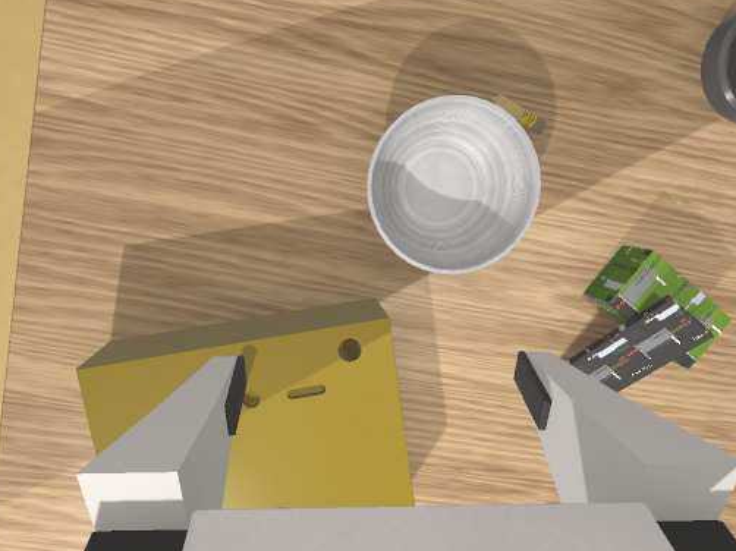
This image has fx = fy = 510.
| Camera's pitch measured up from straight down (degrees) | 12 |
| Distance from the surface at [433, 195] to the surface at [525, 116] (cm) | 9.0 |
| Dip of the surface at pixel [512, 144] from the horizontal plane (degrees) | 67 |
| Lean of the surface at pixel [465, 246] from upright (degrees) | 36 |
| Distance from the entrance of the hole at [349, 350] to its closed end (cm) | 3.0 |
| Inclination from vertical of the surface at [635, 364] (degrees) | 62 |
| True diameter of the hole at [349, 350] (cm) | 1.6 |
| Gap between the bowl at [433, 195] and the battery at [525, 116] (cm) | 2.5 |
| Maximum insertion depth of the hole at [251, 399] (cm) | 0.5 |
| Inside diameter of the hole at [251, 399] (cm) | 1.2 |
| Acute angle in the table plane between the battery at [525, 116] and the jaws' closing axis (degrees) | 30 |
